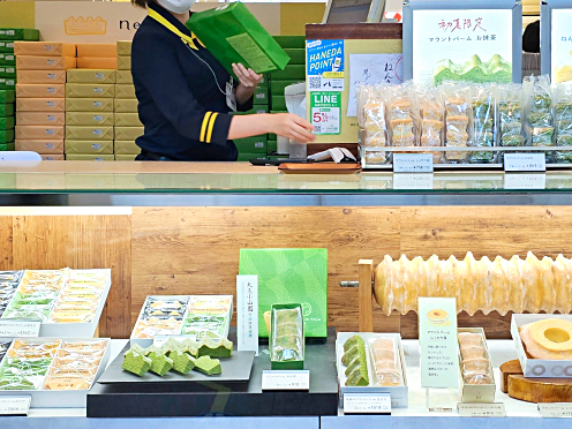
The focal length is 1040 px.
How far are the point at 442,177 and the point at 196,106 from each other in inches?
39.7

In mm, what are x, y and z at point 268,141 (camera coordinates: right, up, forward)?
(-112, 461, 6602)

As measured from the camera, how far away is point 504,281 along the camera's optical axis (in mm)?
2670

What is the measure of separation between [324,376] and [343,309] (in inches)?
16.4

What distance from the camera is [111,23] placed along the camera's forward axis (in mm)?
7901

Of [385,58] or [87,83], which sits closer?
[385,58]

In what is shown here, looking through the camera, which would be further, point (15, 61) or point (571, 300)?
point (15, 61)

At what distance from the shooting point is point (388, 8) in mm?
10953

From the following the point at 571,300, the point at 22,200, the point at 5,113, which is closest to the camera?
the point at 22,200

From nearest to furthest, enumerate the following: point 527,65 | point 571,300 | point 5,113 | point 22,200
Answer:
point 22,200
point 571,300
point 527,65
point 5,113

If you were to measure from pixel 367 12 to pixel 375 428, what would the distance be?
1300 millimetres

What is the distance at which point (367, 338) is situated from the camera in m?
2.64

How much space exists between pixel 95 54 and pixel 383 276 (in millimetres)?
5302

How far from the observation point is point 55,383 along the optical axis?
241 centimetres

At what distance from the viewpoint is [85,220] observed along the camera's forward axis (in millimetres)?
2873

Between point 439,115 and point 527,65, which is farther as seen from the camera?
point 527,65

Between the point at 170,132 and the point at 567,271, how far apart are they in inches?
50.7

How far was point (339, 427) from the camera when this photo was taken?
2.31 metres

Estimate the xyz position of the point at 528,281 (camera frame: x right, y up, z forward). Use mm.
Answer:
(626, -174, 2677)

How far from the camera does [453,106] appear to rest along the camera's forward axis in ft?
8.16

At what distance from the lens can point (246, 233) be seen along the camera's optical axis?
9.41 feet

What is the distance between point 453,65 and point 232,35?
740mm

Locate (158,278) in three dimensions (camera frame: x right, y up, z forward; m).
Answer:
(-0.35, -0.18, 2.89)
